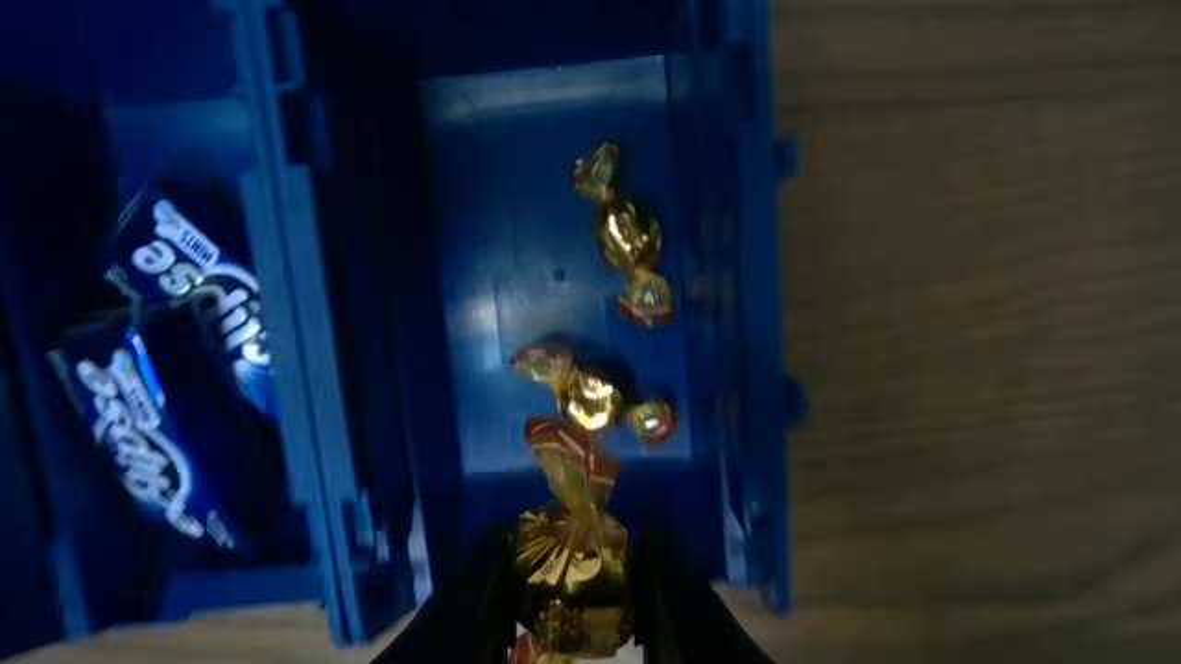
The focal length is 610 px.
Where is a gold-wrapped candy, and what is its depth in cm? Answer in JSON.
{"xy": [624, 222], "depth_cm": 19.8}
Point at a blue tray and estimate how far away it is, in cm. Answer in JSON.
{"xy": [392, 120], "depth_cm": 17.2}
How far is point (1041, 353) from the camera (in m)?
0.212
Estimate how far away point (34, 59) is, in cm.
15.7
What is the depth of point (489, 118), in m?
0.198
